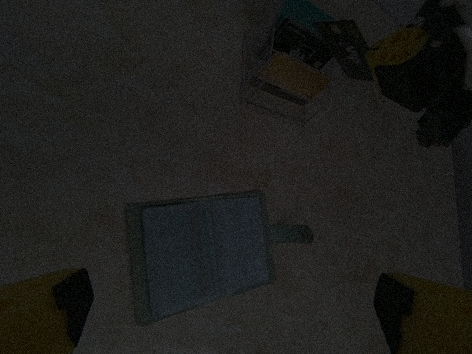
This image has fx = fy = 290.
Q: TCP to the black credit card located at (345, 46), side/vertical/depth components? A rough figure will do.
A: Right: 11 cm, up: 7 cm, forward: 25 cm.
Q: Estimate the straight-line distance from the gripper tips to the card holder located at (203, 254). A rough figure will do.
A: ~20 cm.
